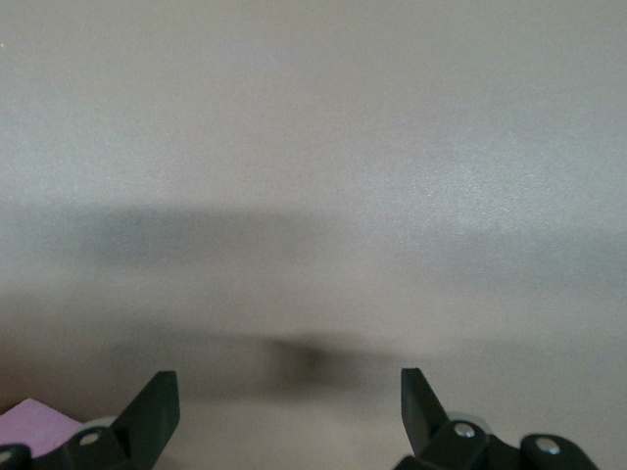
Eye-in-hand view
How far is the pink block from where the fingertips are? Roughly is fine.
about 156 mm
